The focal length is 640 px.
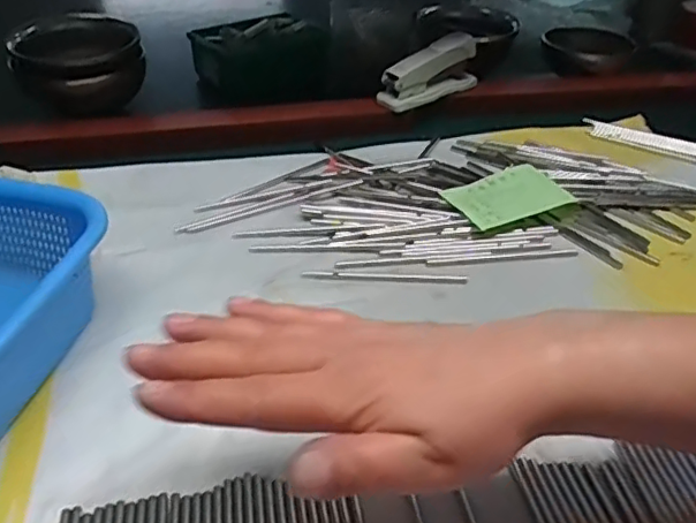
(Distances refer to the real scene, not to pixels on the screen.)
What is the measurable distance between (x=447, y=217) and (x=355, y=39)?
30.9 cm

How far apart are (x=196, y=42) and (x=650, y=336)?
621 millimetres

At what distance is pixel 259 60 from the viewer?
2.360ft

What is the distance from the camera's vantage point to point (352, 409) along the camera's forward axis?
0.779 ft

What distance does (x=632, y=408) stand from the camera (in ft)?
0.814

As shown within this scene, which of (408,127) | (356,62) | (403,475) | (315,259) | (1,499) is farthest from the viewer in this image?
(356,62)

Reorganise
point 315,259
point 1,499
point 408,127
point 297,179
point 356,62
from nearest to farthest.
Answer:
point 1,499
point 315,259
point 297,179
point 408,127
point 356,62

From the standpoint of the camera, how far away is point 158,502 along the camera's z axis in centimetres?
31.1

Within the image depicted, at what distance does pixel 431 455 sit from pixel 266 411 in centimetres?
6.2

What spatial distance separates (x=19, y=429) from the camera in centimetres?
34.4

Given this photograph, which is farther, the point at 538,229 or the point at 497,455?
the point at 538,229

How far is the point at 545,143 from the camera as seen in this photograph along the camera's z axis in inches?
25.73

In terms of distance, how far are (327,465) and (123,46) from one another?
566 mm

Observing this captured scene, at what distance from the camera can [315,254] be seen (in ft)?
1.557

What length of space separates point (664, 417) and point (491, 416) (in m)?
0.072

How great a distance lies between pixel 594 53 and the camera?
716 mm

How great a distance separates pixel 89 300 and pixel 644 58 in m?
0.789

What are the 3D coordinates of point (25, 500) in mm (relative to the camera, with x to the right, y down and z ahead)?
(-156, 116, 311)

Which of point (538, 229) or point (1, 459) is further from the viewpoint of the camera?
point (538, 229)

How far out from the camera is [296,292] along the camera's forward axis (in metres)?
0.451

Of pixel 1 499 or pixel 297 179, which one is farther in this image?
pixel 297 179

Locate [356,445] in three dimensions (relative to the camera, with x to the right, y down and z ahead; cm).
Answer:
(0.3, 6.5, 22.5)

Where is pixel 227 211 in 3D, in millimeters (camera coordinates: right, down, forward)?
(-99, -41, 525)
